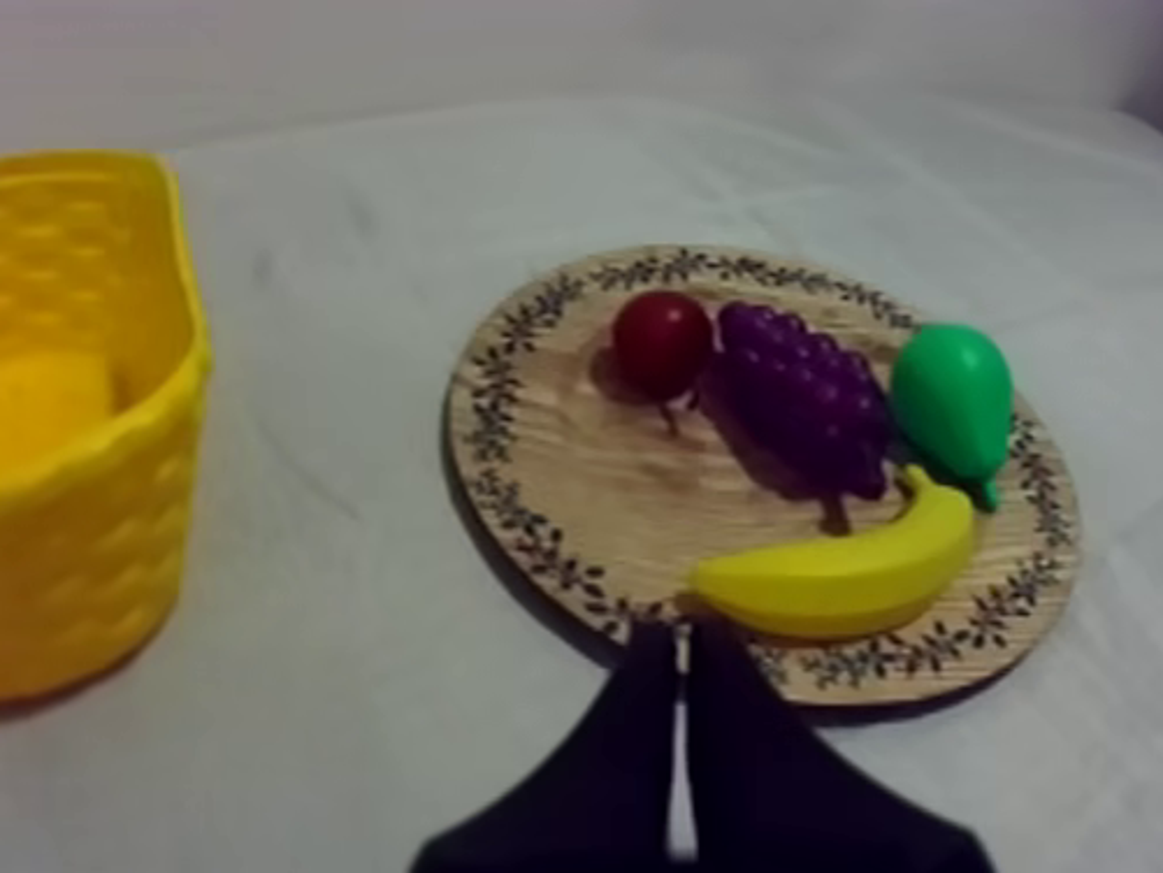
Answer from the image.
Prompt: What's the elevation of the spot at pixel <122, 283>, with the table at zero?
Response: Its height is 5cm.

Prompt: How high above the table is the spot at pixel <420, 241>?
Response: Its height is 0cm.

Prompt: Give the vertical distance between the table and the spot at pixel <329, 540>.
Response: It's 0cm up.

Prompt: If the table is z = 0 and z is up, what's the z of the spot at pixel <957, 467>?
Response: It's 2cm up.

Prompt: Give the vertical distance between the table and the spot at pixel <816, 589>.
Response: It's 4cm up.

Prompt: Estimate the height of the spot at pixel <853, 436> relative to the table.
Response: Its height is 4cm.

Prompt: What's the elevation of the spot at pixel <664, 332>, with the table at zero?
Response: It's 4cm up.

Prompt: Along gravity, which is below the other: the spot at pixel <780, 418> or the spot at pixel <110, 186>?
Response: The spot at pixel <780, 418> is lower.

